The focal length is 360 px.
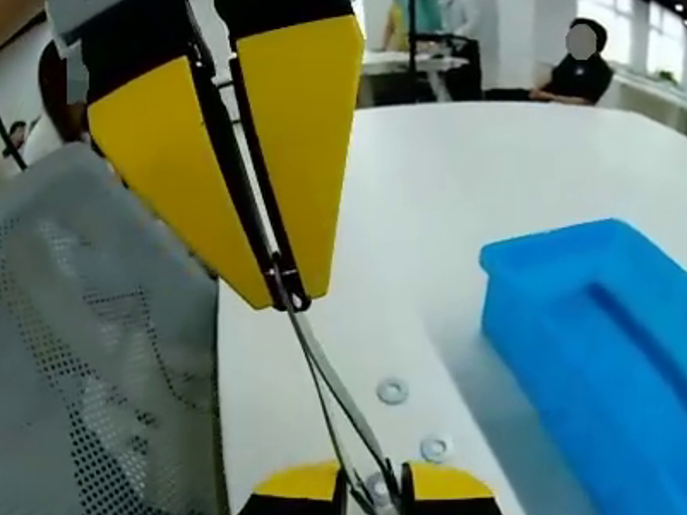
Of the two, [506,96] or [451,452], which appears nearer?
[451,452]

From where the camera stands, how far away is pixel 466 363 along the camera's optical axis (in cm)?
18.1

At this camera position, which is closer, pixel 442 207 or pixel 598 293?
pixel 598 293

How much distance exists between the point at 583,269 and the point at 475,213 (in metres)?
0.127

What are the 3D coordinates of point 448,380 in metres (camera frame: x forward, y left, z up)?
(0.173, -0.054, -0.064)

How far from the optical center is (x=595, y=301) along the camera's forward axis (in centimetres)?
19.7

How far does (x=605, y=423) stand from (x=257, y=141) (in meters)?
0.142

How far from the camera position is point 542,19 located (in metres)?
2.698

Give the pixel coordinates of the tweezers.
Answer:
[333, 399]

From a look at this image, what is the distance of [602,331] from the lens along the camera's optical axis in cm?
17.7

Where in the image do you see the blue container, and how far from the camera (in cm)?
(631, 370), 14.9 cm

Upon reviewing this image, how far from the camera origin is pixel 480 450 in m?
0.138

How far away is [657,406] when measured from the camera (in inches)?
4.98

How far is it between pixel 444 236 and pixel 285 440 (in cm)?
19.8

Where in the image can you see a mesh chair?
[24,396]

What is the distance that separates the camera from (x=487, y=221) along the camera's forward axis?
299 mm

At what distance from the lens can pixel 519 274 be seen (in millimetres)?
186

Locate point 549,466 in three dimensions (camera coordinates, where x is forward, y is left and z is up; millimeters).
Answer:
(124, -92, -93)

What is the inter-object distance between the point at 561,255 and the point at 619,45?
232.70 inches

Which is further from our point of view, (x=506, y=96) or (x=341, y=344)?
(x=506, y=96)
